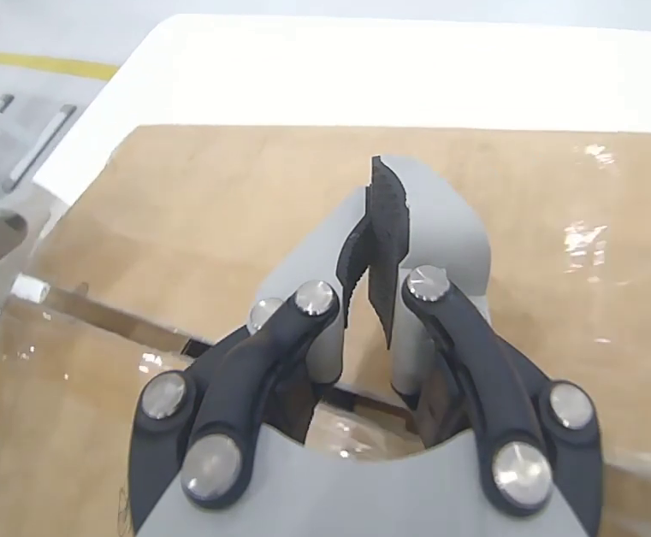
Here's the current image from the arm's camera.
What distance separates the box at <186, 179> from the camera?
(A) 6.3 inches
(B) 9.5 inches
(B)
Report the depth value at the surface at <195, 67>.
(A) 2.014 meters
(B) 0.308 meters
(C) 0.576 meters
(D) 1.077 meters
(C)
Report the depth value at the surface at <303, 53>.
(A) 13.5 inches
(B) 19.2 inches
(B)
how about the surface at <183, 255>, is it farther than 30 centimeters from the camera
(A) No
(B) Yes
(A)
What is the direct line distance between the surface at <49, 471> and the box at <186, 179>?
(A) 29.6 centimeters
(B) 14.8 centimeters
(B)
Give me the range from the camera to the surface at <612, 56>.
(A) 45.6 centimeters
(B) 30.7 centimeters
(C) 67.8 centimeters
(B)
